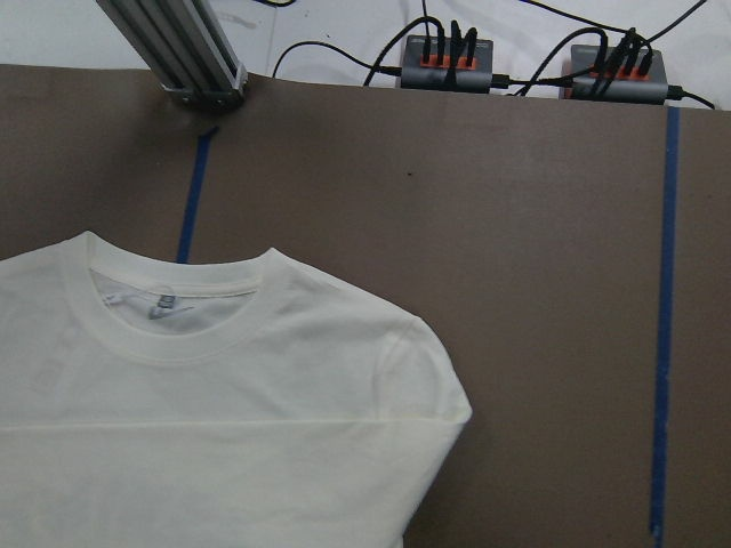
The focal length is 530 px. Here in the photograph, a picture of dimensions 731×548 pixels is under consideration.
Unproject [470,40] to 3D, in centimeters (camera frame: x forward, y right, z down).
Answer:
(52.9, 10.3, -23.2)

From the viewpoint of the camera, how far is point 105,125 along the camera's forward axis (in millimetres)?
482

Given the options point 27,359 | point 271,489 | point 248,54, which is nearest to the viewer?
point 271,489

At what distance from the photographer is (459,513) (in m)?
0.401

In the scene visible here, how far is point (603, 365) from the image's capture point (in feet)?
1.355

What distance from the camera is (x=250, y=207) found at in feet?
1.503

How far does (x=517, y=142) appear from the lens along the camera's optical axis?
1.482 ft

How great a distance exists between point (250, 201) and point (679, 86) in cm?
44.6

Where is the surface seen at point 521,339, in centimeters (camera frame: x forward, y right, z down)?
(42.1, 12.3, 5.4)

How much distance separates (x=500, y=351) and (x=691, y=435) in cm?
15.4

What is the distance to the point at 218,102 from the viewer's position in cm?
46.8

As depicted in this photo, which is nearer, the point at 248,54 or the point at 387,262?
the point at 387,262

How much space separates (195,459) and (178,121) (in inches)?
11.55

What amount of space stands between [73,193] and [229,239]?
0.151 m

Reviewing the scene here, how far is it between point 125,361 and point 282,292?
0.143 m

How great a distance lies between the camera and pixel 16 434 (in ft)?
1.419

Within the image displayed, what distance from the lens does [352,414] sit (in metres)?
0.420

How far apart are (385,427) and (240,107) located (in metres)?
0.305

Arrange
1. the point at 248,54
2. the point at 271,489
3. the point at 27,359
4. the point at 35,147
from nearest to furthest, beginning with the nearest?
the point at 271,489, the point at 27,359, the point at 35,147, the point at 248,54

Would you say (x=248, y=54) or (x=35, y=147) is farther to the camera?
(x=248, y=54)

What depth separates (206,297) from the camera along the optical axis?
0.445m

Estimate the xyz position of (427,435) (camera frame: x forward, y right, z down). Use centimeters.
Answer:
(40.3, 4.6, 12.5)

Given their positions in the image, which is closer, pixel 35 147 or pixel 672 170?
pixel 672 170
